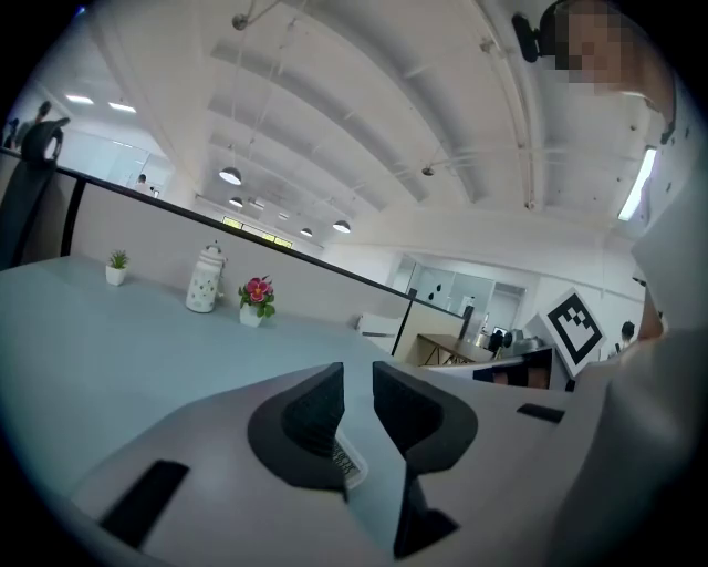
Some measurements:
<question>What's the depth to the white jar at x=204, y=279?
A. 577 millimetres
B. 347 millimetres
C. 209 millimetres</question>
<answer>B. 347 millimetres</answer>
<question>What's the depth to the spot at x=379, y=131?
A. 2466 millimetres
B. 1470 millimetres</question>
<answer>A. 2466 millimetres</answer>
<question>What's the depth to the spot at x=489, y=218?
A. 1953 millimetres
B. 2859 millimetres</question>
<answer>B. 2859 millimetres</answer>
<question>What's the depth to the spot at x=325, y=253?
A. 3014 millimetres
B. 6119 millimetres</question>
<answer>B. 6119 millimetres</answer>
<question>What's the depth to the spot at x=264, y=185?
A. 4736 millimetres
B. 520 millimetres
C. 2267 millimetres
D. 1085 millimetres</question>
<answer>A. 4736 millimetres</answer>
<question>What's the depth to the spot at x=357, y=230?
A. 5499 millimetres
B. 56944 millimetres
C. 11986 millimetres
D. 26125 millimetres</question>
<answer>A. 5499 millimetres</answer>
